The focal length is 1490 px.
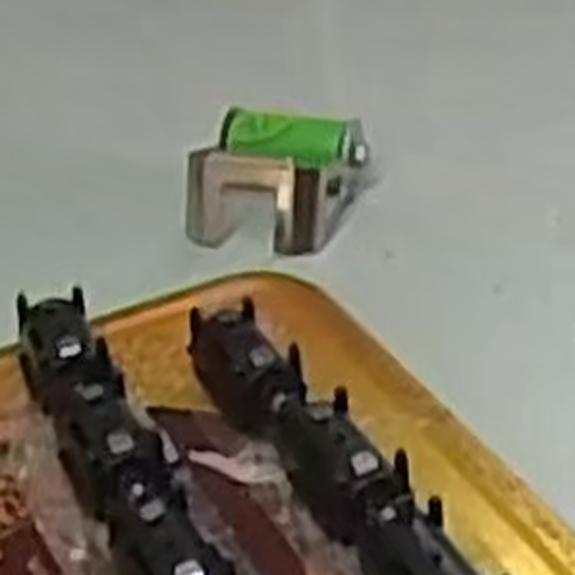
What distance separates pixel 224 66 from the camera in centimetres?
84.4

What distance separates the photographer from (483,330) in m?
0.363

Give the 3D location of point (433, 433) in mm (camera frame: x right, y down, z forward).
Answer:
(29, 29, 295)

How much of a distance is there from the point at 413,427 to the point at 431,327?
75 mm

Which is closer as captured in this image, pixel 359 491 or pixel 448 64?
pixel 359 491

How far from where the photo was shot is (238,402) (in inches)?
11.87

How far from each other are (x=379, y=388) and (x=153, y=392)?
0.049 m

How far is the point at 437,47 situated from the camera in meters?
0.862

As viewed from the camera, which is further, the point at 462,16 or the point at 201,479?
the point at 462,16

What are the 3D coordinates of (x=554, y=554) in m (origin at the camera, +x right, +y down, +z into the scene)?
(0.047, 0.047, 0.265)

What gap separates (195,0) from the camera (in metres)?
0.817

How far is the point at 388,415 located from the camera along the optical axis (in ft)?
0.992

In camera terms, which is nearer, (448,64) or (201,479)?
(201,479)

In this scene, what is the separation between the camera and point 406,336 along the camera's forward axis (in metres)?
0.371

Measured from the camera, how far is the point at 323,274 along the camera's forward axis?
376 mm

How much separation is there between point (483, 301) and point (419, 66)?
1.743 feet

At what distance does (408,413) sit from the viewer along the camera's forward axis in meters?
0.302

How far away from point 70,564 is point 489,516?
2.98 inches

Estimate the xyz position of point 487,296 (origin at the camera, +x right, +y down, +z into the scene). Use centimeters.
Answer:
(4.9, 0.2, 36.4)

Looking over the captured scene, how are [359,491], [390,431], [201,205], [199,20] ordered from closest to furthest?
1. [359,491]
2. [390,431]
3. [201,205]
4. [199,20]

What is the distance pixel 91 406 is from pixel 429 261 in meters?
0.113

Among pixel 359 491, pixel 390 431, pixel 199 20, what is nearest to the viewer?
pixel 359 491

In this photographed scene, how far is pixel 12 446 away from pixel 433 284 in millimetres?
117
